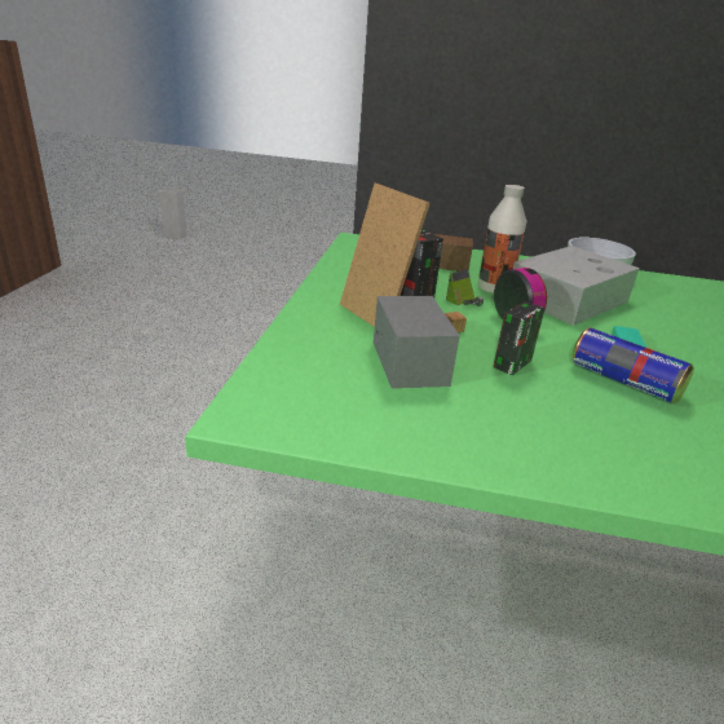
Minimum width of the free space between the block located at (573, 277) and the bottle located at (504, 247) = 0.010 m
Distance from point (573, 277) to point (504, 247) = 0.119 m
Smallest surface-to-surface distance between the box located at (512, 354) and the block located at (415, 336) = 0.071 m
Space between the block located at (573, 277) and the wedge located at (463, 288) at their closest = 0.063 m
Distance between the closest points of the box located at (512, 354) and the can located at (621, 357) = 0.048 m
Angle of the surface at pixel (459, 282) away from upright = 29°
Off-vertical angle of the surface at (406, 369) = 0°
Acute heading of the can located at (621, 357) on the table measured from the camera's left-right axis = 42°
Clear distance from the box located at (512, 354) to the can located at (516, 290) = 0.065 m
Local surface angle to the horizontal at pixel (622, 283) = 90°
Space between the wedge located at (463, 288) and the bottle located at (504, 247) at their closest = 0.047 m
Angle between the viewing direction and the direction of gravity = 60°
